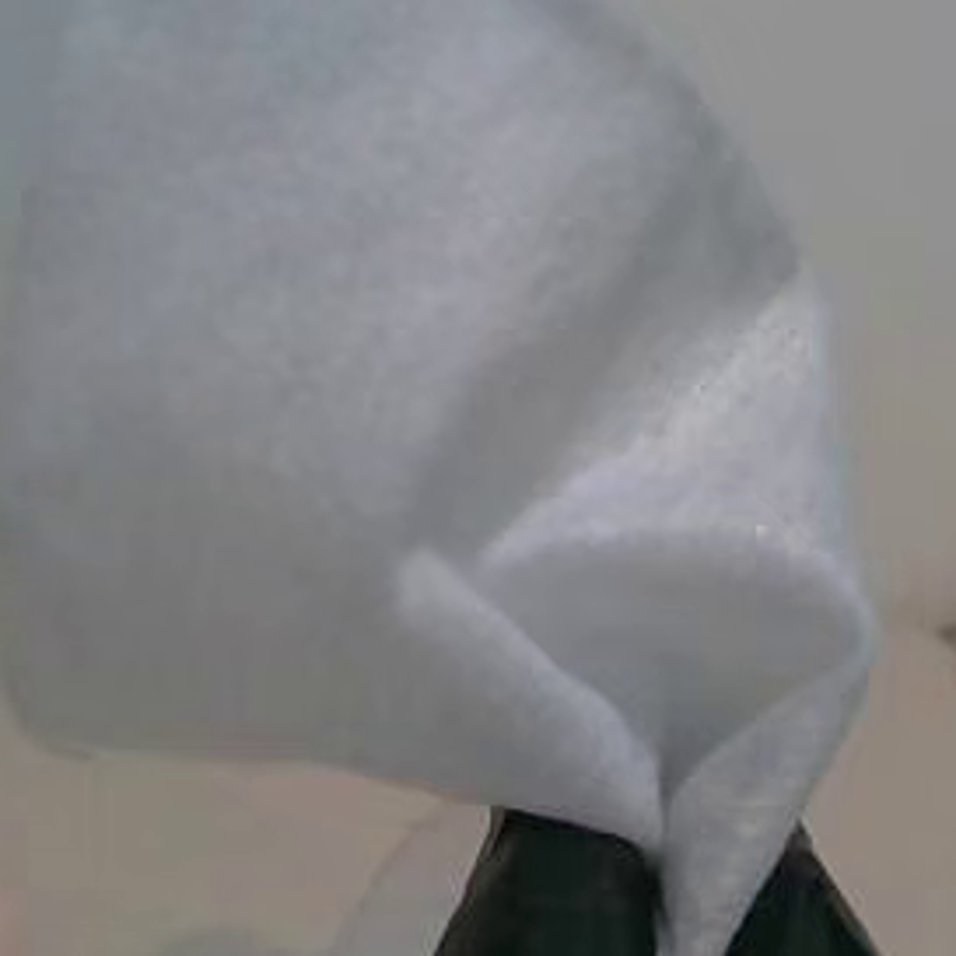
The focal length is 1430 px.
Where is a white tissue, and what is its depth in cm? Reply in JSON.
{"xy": [418, 435], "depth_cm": 8.5}
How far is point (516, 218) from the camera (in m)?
0.09
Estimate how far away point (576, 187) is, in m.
0.09
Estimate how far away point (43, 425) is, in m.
0.09
